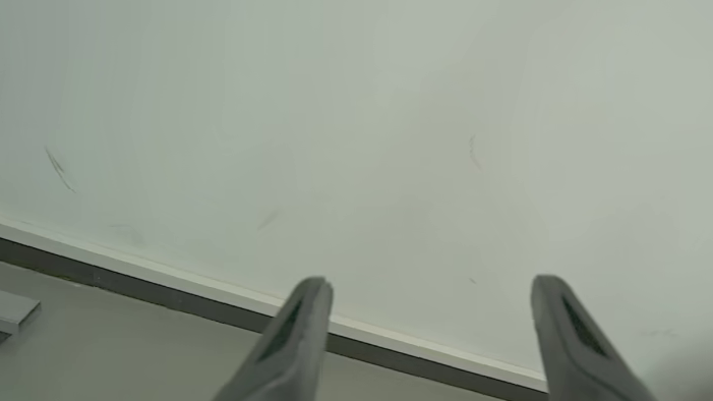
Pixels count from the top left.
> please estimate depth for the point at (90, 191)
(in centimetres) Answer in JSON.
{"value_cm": 67.9}
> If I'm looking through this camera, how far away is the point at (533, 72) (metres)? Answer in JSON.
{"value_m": 0.533}
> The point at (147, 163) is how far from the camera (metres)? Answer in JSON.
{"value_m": 0.648}
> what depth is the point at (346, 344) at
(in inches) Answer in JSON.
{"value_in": 29.0}
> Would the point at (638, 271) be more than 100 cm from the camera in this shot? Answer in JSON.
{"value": false}
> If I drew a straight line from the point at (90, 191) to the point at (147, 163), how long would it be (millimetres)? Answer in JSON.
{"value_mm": 97}
